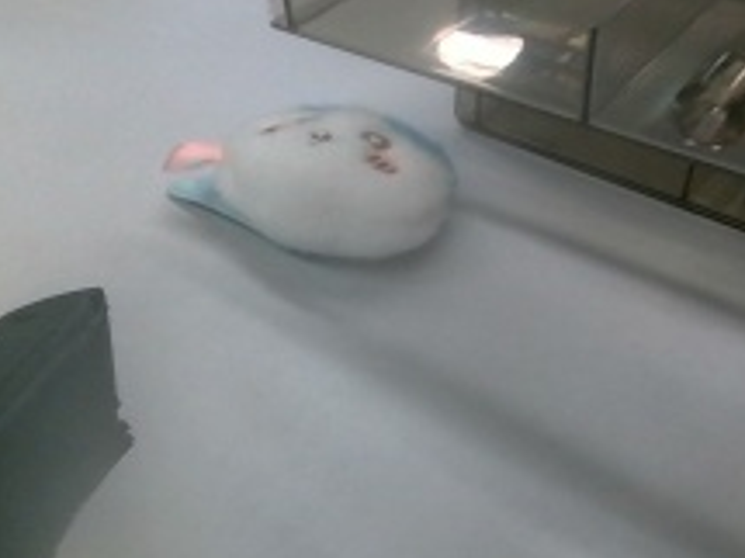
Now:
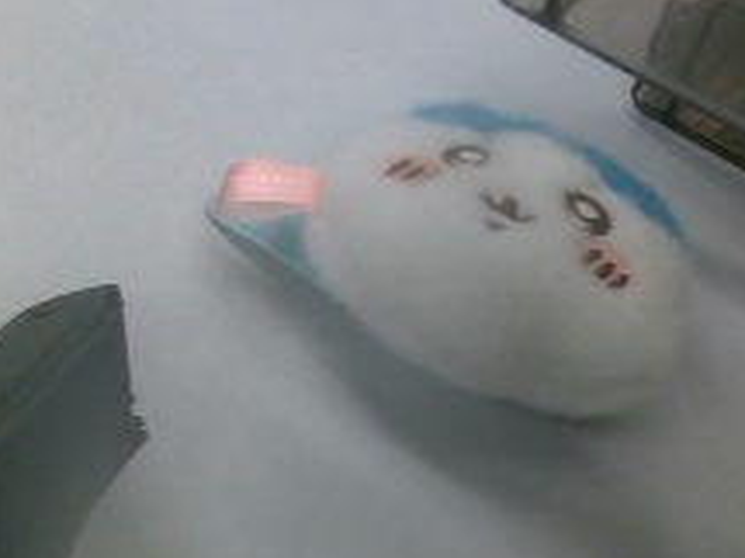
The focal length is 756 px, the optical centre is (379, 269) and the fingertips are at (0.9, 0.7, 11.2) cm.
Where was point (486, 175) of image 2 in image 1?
[315, 124]
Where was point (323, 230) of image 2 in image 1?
[227, 172]
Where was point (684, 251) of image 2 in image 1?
[444, 166]
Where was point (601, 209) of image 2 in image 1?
[383, 138]
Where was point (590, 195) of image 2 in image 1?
[378, 132]
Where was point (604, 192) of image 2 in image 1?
[388, 132]
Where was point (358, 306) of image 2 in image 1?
[246, 211]
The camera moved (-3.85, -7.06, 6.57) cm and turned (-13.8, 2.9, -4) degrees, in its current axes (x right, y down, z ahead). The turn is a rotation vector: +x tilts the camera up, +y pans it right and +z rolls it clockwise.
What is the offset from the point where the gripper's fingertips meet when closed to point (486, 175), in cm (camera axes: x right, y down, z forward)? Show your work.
In image 1: (315, 124)
Lens distortion: small
Corrected for the turn = (315, 124) rotated by (13.8, -2.9, 4) degrees = (287, -85)
Parallax in y = -85 - 175 = -260 px
Pixels from centre = -85 - 269 = -354 px
Depth = (focal length · move down - pixels from centre · move ahead) / parallax = (756 · (-7.06) - (-354) · 6.57) / (-260) = (-5337.36 - (-2325.78)) / (-260) = -3011.58 / (-260) = 11.6 cm
Right of the camera = (x - centre x) · depth / focal length = (486 - 379) · 11.6 / 756 = 1.6 cm
Down from the camera = (y - centre y) · depth / focal length = (175 - 269) · 11.6 / 756 = -1.4 cm
From the fingertips = (right, down, depth) - fingertips = (1.6, -1.4, 11.6) - (0.9, 0.7, 11.2) = (0.7, -2.1, 0.4) cm
Between the fingers? no
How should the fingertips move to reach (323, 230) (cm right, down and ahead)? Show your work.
In image 1: (227, 172)
Lens distortion: small
Corrected for the turn = (227, 172) rotated by (13.8, -2.9, 4) degrees = (190, -38)
Parallax in y = -38 - 230 = -268 px
Pixels from centre = -38 - 269 = -307 px
Depth = (focal length · move down - pixels from centre · move ahead) / parallax = (756 · (-7.06) - (-307) · 6.57) / (-268) = (-5337.36 - (-2016.99)) / (-268) = -3320.37 / (-268) = 12.4 cm
Right of the camera = (x - centre x) · depth / focal length = (323 - 379) · 12.4 / 756 = -0.9 cm
Down from the camera = (y - centre y) · depth / focal length = (230 - 269) · 12.4 / 756 = -0.6 cm
From the fingertips = (right, down, depth) - fingertips = (-0.9, -0.6, 12.4) - (0.9, 0.7, 11.2) = (-1.8, -1.3, 1.2) cm
Between the fingers? no
